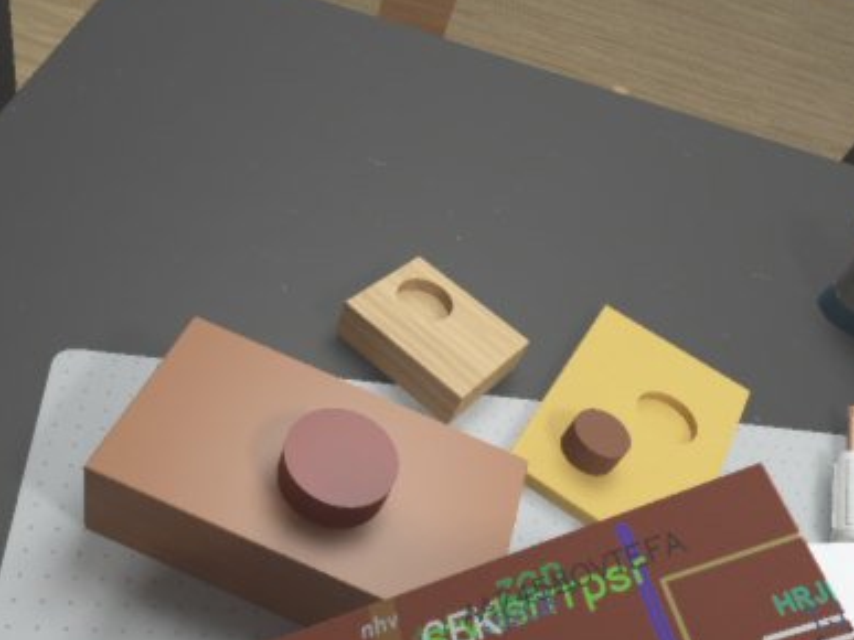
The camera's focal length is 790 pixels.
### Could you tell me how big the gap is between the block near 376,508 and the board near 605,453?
~2.6 cm

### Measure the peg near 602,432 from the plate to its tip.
~1.6 cm

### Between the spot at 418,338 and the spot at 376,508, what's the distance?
~12.7 cm

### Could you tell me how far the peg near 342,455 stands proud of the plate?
~1.6 cm

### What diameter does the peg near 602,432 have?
~2.9 cm

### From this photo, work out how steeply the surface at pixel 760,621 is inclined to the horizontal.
~43°

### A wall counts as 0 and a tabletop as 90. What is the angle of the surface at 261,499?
~90°

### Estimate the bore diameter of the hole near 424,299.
~3.1 cm

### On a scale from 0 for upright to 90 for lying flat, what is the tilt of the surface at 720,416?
~90°

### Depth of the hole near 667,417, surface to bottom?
~0.7 cm

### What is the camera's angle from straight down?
~48°

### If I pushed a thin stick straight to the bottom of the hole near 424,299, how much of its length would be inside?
~0.8 cm

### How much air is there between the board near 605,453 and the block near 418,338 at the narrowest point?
~2.2 cm

